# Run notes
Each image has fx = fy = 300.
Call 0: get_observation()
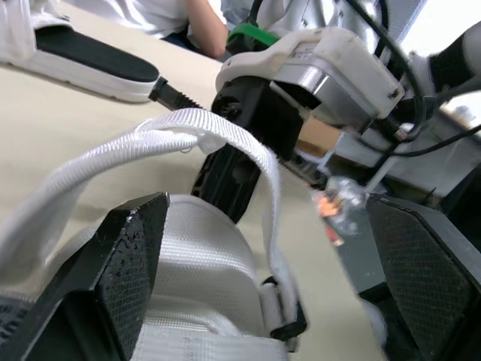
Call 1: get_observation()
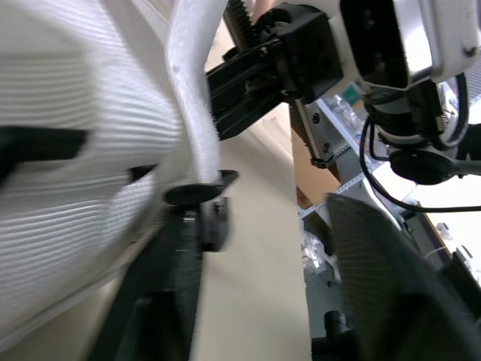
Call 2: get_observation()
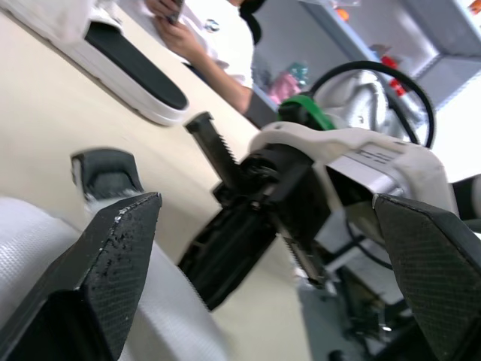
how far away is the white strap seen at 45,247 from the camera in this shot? 80 millimetres
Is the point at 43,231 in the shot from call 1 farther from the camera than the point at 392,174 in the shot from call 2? nope
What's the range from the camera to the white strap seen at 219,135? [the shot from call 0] 94 millimetres
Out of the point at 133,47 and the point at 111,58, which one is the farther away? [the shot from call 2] the point at 133,47
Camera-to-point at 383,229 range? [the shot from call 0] 89 millimetres
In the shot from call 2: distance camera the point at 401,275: 86 millimetres
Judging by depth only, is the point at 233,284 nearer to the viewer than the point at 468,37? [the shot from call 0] yep
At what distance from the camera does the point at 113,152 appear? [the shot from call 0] 74 millimetres
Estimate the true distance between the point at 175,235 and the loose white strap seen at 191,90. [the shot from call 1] 40 millimetres
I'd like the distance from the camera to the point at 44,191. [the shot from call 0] 74 millimetres
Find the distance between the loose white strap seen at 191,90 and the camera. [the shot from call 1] 81 millimetres
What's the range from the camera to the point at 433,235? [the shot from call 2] 70 millimetres
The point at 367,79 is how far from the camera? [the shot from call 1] 139 millimetres
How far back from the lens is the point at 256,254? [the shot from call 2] 149 millimetres
